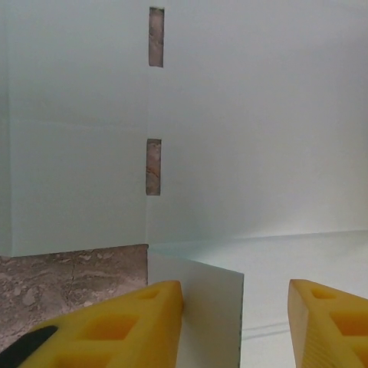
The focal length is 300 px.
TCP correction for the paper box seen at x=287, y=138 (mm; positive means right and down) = (22, -35)
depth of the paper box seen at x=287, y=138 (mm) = 126
